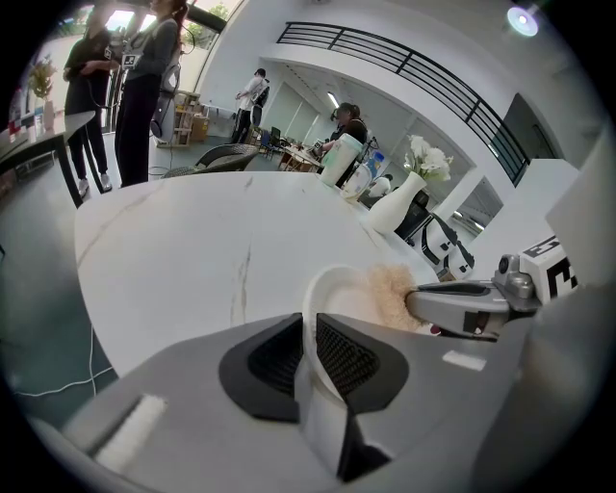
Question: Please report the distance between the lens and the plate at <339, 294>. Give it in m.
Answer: 0.149 meters

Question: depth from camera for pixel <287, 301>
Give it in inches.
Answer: 4.8 inches

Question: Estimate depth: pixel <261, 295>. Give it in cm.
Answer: 11.6 centimeters

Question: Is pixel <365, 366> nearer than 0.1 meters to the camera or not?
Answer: Yes

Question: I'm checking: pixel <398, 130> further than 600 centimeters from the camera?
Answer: No

